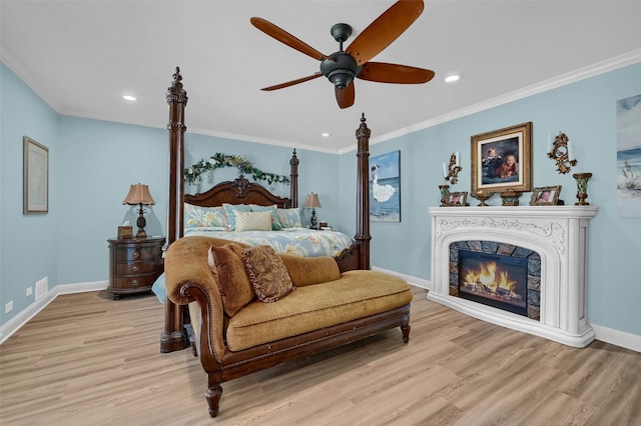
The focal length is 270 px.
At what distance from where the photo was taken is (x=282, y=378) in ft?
6.40

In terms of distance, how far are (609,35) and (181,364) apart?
4.21 meters

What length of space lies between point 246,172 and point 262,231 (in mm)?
1597

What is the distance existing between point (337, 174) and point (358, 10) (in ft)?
14.1

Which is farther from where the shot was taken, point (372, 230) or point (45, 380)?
point (372, 230)

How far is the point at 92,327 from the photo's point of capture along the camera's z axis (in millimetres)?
2723

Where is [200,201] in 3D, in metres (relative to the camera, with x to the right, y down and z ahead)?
(-1.99, -0.19, 4.52)

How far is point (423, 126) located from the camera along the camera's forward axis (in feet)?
13.9

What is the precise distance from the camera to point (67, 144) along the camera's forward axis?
3770 mm

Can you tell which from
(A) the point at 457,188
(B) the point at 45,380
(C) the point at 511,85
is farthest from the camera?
(A) the point at 457,188

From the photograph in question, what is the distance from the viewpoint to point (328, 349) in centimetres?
215

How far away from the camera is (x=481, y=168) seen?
138 inches

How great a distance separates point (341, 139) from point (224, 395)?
4.47 metres

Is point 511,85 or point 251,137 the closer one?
point 511,85

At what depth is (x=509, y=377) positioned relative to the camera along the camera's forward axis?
198 cm

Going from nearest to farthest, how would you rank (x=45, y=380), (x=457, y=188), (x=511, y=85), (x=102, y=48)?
(x=45, y=380) < (x=102, y=48) < (x=511, y=85) < (x=457, y=188)

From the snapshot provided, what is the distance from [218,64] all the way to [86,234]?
3.22 meters

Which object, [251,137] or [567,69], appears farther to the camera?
[251,137]

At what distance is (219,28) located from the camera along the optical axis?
207 centimetres

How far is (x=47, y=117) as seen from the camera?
3393 mm

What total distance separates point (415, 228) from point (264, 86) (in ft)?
9.93

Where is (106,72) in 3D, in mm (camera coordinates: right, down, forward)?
(-2152, -1416, 2742)

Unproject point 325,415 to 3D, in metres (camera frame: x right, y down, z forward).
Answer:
(0.03, 1.19, 1.59)
